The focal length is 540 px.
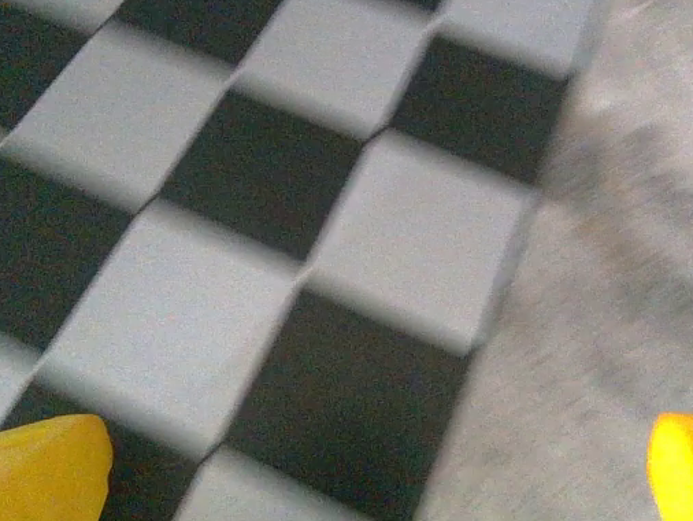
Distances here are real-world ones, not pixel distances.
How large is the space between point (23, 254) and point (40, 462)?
0.06 meters

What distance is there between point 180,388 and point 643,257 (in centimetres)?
14.0

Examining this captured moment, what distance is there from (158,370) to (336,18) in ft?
0.33

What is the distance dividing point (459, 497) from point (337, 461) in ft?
0.17

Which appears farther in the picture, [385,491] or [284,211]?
[284,211]

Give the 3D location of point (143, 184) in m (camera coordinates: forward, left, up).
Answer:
(0.126, 0.047, 0.018)

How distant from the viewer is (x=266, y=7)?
0.15 metres

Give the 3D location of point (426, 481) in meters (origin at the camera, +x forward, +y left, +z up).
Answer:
(0.103, -0.015, -0.042)

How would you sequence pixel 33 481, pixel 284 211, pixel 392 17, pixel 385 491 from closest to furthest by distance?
pixel 33 481
pixel 385 491
pixel 284 211
pixel 392 17

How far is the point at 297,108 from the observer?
13.4 cm

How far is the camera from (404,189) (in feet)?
0.41

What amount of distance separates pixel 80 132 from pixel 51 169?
0.01 meters

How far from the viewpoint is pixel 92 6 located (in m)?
0.15

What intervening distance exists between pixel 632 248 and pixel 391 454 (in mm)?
109

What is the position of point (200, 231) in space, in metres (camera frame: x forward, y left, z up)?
(0.122, 0.033, 0.007)

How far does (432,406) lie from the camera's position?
10.8 centimetres

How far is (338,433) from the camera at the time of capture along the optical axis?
4.18 inches

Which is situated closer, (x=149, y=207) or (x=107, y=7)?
(x=149, y=207)

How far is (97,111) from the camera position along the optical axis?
0.13 m

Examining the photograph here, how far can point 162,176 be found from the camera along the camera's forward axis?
0.13 metres

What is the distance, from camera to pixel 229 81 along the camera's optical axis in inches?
5.38

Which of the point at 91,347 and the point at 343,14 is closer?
the point at 91,347

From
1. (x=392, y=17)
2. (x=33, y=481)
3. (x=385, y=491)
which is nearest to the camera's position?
(x=33, y=481)
